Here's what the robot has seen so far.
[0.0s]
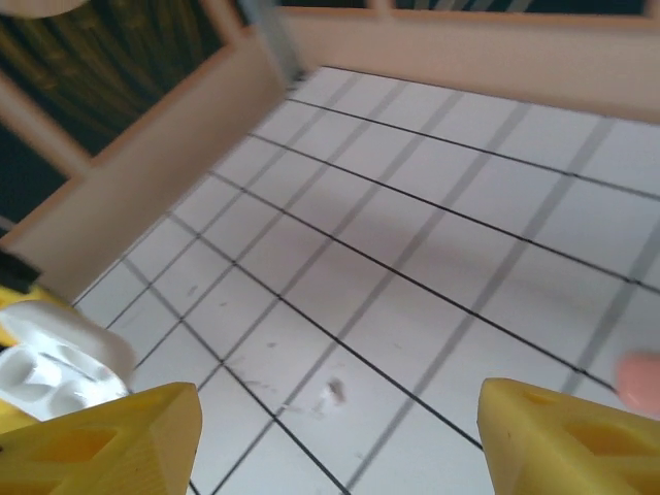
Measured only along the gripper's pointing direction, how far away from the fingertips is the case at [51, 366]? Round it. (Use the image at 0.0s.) about 5 centimetres
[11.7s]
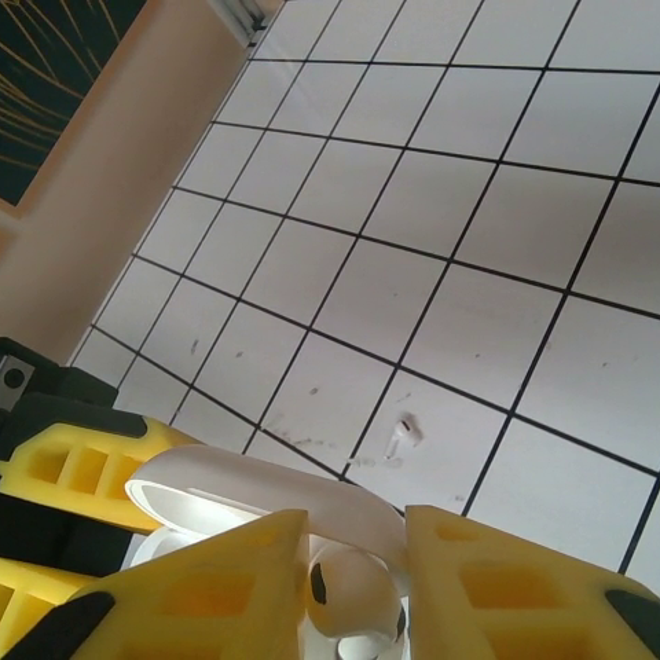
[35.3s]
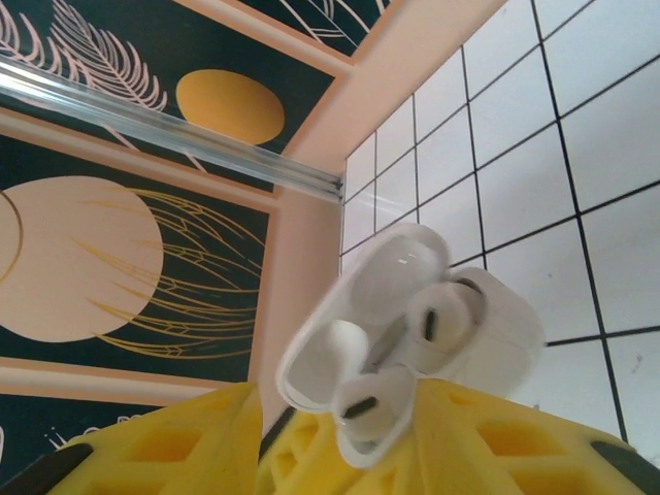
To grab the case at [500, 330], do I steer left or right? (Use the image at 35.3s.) right
